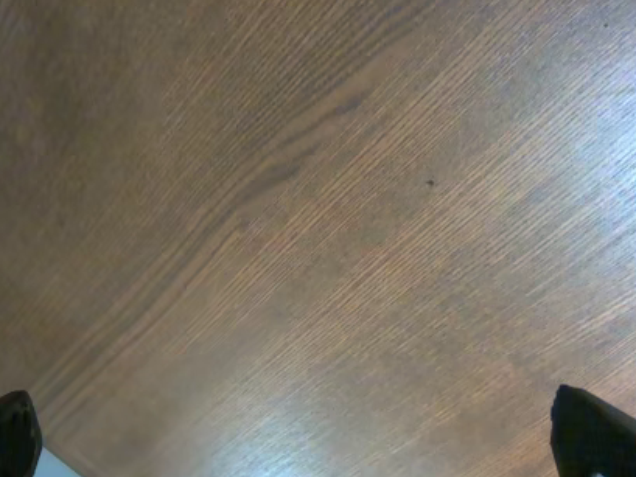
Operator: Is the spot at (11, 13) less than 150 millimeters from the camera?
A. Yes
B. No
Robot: B
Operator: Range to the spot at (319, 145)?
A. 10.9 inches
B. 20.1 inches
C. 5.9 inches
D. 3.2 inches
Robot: A
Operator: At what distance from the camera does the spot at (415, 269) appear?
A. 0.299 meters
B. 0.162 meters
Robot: A
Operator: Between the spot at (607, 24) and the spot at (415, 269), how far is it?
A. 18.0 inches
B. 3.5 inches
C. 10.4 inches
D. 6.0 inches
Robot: D
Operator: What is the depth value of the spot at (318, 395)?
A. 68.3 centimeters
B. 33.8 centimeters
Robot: B
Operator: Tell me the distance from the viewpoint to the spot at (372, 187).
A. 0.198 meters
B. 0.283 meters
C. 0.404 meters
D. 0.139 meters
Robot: B
